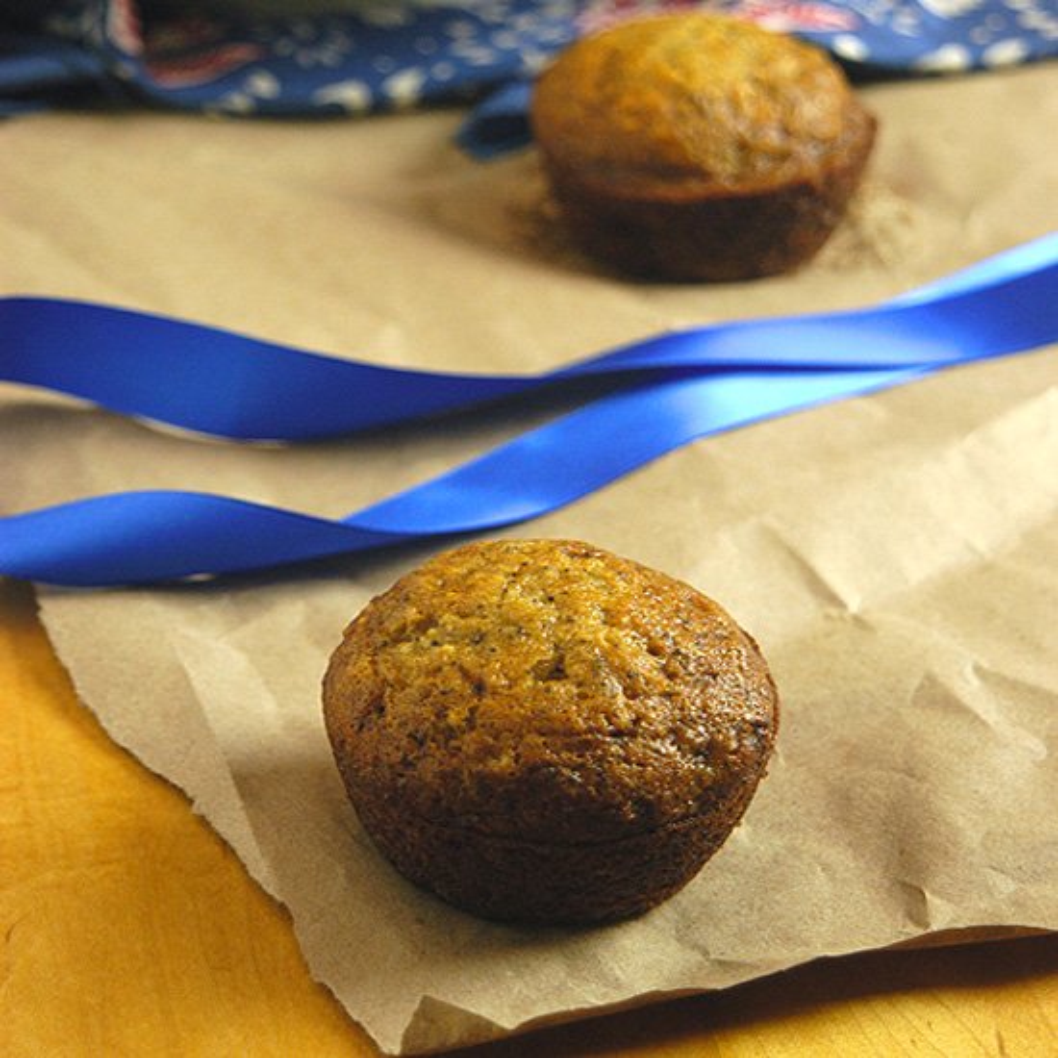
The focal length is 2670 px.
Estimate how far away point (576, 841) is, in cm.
40.8
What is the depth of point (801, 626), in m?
0.495
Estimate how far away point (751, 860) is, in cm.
43.5
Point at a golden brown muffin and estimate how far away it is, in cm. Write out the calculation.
Location: (547, 730)
Edge pixels: (324, 703), (770, 753)
Size in pixels = √((770 - 324)² + (753 - 703)²) = 449 px
Actual size ≈ 7.0 cm
Depth = focal length · actual size / size in pixels = 2670 · 7.0 / 449 = 41.6 cm
